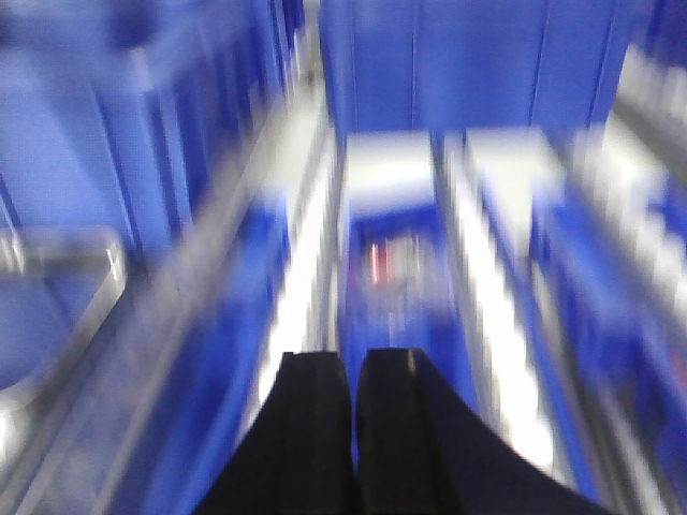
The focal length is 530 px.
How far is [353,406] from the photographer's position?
0.348 ft

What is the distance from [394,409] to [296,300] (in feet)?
1.303

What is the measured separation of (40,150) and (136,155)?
74mm

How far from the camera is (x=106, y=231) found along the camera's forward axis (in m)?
0.443

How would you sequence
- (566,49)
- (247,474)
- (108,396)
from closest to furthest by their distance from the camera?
(247,474)
(108,396)
(566,49)

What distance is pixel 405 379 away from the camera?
0.329 ft

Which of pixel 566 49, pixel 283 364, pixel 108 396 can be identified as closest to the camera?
pixel 283 364

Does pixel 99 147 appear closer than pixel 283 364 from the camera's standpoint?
No

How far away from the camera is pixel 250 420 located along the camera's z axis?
1.155 feet

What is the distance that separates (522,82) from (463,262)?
0.223 meters

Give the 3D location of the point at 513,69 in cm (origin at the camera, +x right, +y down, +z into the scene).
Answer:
(18.4, -18.5, 58.9)

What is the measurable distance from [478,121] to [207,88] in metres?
0.303

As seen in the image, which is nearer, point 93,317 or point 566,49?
point 93,317

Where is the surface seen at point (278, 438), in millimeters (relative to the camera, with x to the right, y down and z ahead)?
(-11, 32, 85)

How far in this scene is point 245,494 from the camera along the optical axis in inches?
2.86

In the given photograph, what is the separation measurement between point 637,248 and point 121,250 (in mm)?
452

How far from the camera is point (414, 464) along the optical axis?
0.081 meters

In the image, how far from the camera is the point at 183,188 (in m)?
0.466

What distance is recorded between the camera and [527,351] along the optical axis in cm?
40.1

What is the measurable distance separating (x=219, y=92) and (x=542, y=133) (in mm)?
375

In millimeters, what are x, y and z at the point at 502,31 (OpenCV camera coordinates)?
(166, -218, 568)

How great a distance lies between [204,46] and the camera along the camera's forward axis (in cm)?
50.4

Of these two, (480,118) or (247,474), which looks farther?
(480,118)
